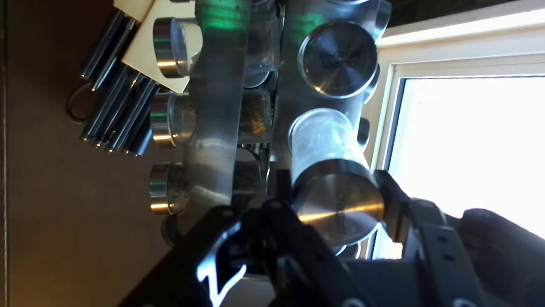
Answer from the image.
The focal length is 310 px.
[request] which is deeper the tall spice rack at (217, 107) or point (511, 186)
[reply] Point (511, 186)
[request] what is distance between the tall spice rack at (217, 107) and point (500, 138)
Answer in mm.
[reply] 483 mm
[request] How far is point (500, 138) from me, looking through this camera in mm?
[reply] 497 mm
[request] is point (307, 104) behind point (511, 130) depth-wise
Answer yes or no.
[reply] No
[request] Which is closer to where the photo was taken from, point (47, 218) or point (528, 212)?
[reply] Point (528, 212)
